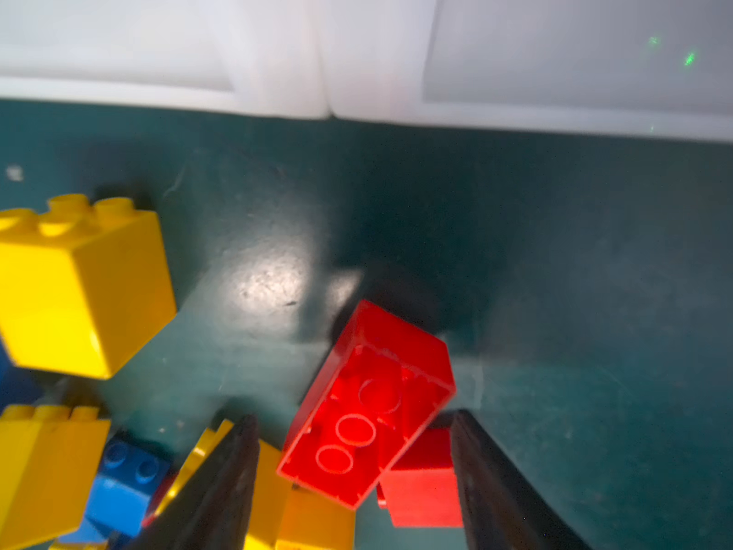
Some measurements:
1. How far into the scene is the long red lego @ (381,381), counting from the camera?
Maybe 9.5cm.
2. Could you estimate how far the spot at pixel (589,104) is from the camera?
Its depth is about 7.9cm.
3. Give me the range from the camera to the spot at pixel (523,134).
It's about 8.3cm away.
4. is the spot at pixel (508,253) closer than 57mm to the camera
No.
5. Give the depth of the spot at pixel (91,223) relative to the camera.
Close to 8.2cm.
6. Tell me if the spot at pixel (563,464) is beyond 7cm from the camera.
Yes.
